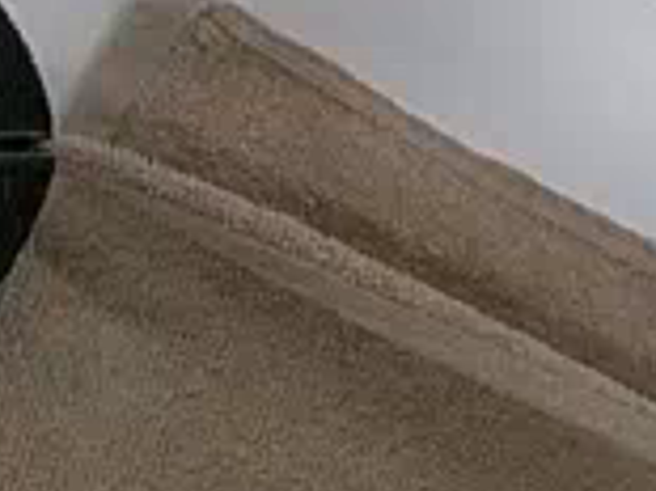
What is the distance between the camera and pixel (137, 476)?
Options: 230 millimeters | 465 millimeters | 941 millimeters
230 millimeters

Does the gap between the lens and pixel (281, 226) exceed 400 millimeters?
Options: No | Yes
No

Camera-to-pixel (311, 44) range?
Options: 139 millimeters | 271 millimeters
271 millimeters

Any idea how far pixel (319, 328) is from pixel (281, 226) in millimetres?
29 millimeters

